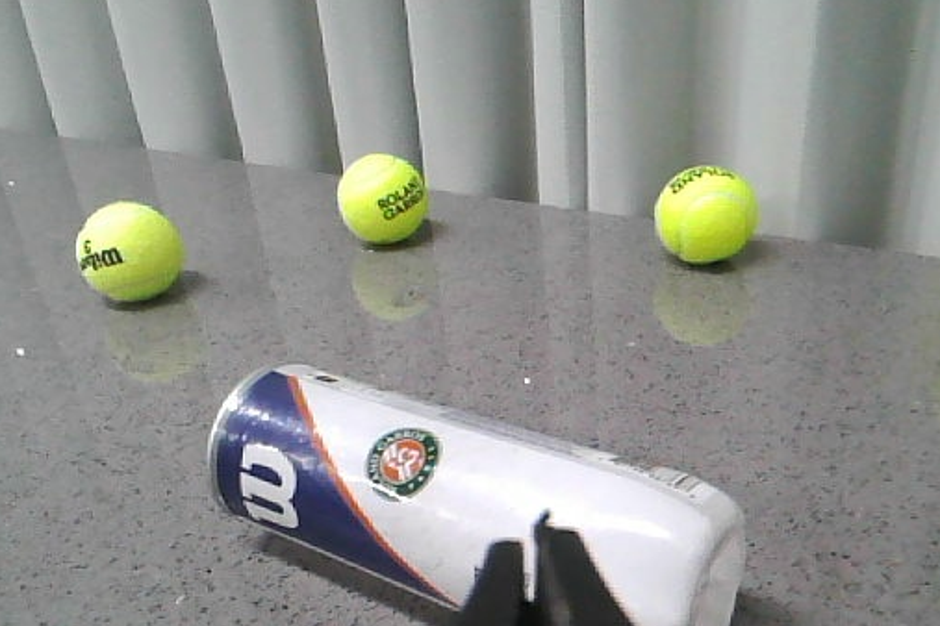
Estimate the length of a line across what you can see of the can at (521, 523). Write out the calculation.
Physical span ≈ 21.1 cm
Edges: (214, 422), (735, 594)
Span in the image = √((735 - 214)² + (594 - 422)²) = 549 px
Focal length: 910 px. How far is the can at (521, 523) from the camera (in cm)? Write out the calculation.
Depth = focal length × physical span / span in the image = 910 × 21.1 / 549 = 35.0 cm
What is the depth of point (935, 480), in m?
0.420
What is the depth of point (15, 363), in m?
0.563
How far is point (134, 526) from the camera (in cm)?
42.0
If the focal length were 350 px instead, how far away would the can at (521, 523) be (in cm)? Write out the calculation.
Depth = focal length × physical span / span in the image = 350 × 21.1 / 549 = 13.5 cm
